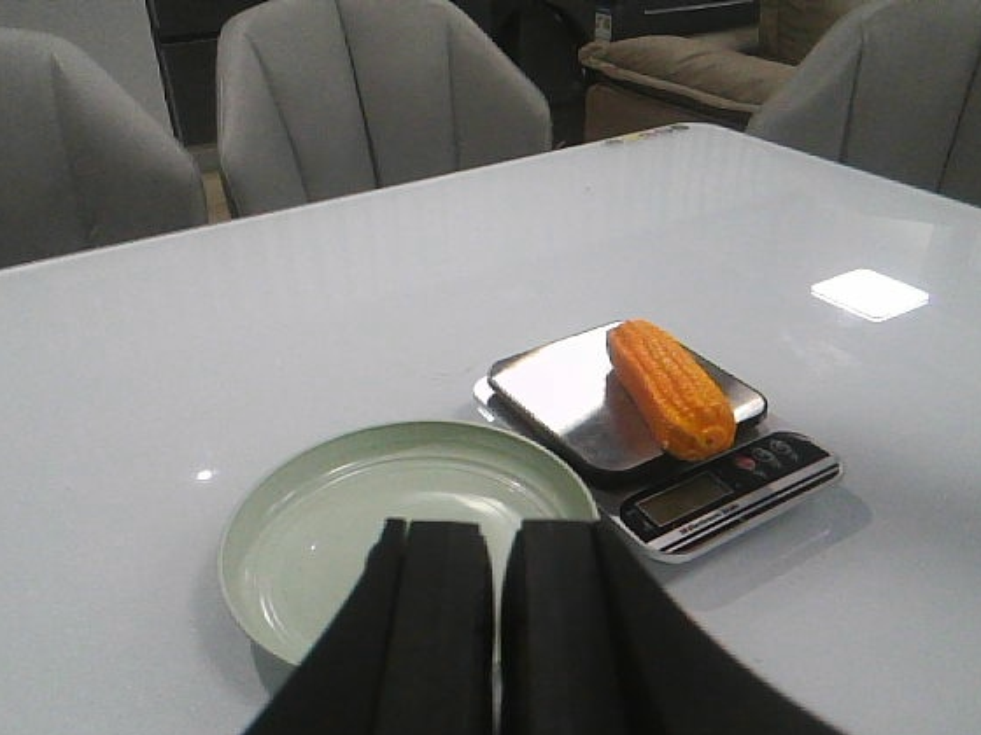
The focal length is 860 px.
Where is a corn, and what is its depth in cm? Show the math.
Pixel: (673, 385)
Edge pixels: (637, 410), (702, 367)
Size in pixels = √((702 − 637)² + (410 − 367)²) = 78 px
Actual size ≈ 4.3 cm
Depth = focal length × actual size ÷ size in pixels = 860 × 4.3 ÷ 78 = 47.4 cm
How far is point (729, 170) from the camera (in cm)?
100.7
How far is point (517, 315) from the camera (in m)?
0.711
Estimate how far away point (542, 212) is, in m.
0.905
